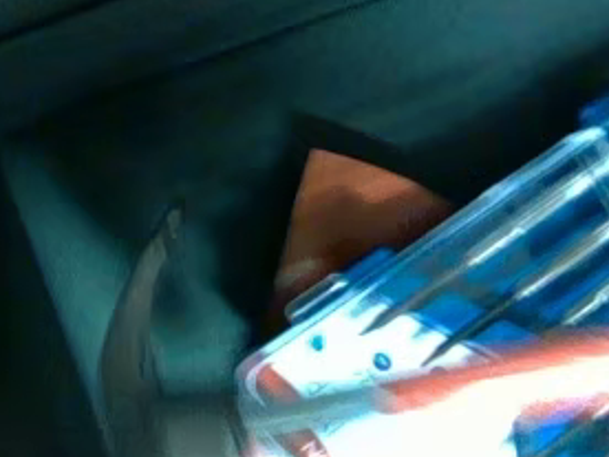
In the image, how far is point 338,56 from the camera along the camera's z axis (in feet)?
0.533

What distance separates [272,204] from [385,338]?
41 mm

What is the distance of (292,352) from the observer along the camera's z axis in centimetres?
13.3

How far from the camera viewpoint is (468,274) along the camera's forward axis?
0.143m

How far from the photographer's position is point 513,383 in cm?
13.6

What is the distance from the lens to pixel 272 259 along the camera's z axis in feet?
0.534

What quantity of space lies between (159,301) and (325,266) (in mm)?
38

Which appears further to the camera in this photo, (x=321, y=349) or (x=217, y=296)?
(x=217, y=296)

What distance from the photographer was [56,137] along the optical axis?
152 millimetres

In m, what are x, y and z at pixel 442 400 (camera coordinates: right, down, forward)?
(0.025, 0.032, 0.136)

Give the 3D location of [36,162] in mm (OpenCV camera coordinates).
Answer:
(-59, -15, 152)

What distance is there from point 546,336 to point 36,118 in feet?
0.364

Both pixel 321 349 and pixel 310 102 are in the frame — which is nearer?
pixel 321 349

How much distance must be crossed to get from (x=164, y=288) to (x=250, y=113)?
43mm

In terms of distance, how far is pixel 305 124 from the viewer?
0.532 ft

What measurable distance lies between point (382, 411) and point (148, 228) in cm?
6.4

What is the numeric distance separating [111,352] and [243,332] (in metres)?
0.030

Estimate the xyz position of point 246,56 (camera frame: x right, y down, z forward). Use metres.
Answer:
(-0.013, -0.037, 0.159)

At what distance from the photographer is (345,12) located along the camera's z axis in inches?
6.36

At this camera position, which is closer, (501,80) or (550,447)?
(550,447)

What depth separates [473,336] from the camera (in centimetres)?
14.2
